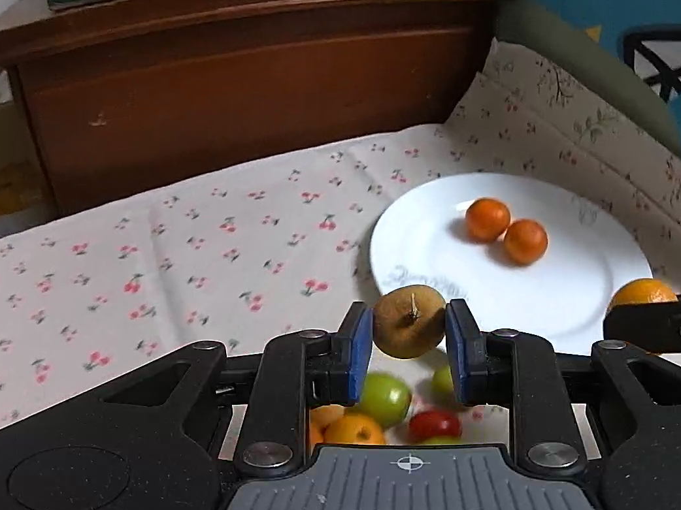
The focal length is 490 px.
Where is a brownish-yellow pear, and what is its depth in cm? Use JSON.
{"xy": [409, 322], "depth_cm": 15.0}
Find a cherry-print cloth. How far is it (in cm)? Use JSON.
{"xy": [149, 254], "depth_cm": 31.9}
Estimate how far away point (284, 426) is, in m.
0.068
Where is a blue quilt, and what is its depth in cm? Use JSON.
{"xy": [672, 25], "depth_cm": 31.3}
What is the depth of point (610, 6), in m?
0.359
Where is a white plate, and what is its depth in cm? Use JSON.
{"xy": [444, 254], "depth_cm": 34.9}
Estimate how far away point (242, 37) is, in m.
0.369
